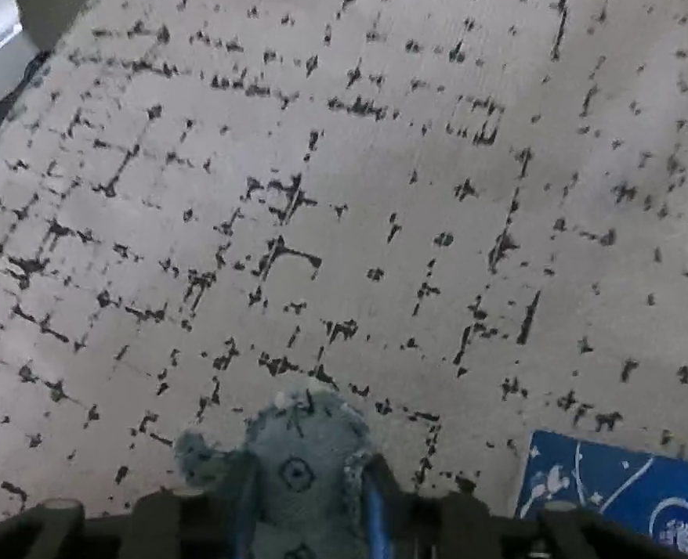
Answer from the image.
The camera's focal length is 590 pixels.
Depth of the patterned bedspread at pixel [398, 159] from the viewer, in cm? -> 22.6
So how far away from us is the small blue plush toy at pixel [300, 495] in this picture, in cm? -> 14.5
depth of the point at [121, 36] relative to the point at [112, 467], how much more
I need it in cm. -> 7.3
Which is farther out, the point at [660, 53] or the point at [177, 505]? -> point at [660, 53]
Depth estimate for the point at [605, 335], please. I need it in cm. -> 19.4
Work out how far the point at [121, 36] is from the patterned bedspread at pixel [398, 159]. I need it in cm. -> 16.4
If I'm looking through this camera, how far away is the point at [48, 345], in cm? -> 21.7
